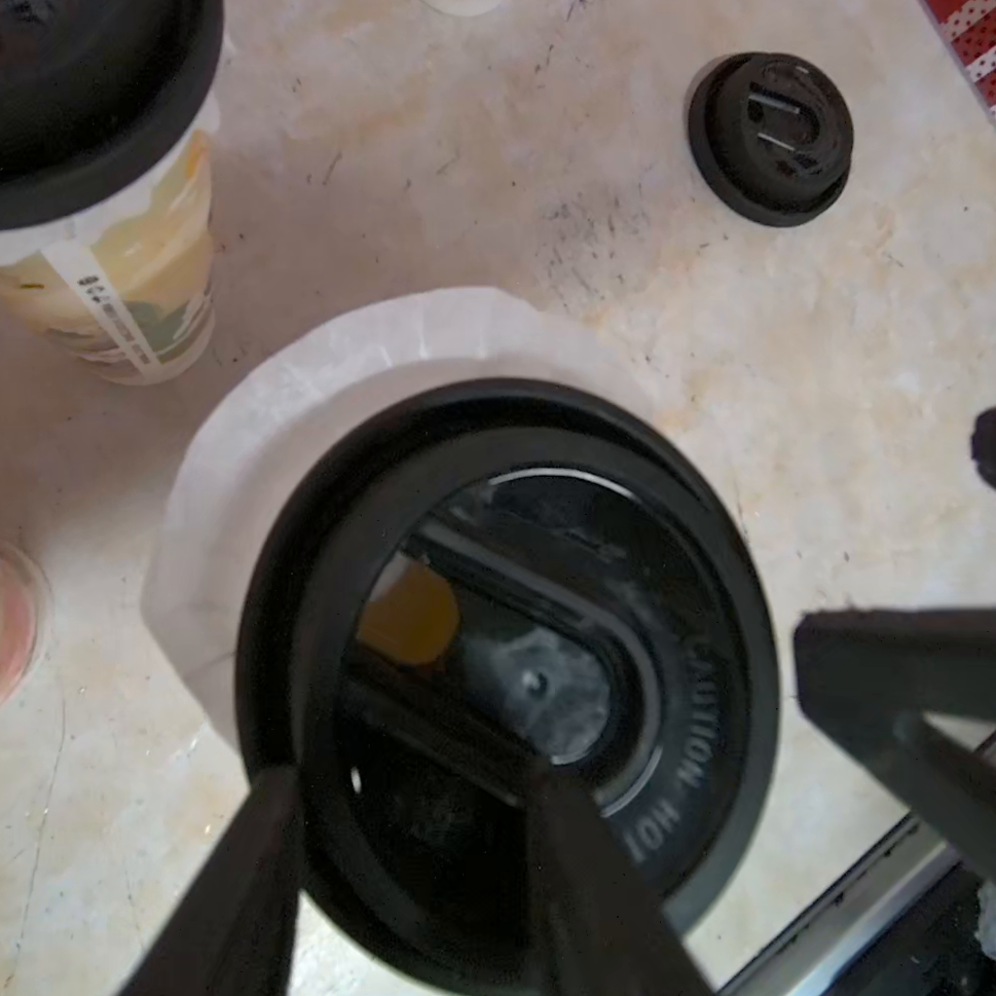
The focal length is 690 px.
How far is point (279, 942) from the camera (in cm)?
8.4
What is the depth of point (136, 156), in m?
0.120
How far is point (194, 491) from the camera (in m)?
0.110
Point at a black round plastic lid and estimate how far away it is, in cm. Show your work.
Pixel: (505, 596)
Opposite edges: (299, 773), (754, 575)
Apparent span = √((754 - 299)² + (773 - 575)²) = 496 px
Actual span ≈ 7.2 cm
Distance = focal length × actual span / apparent span = 690 × 7.2 / 496 = 10.0 cm
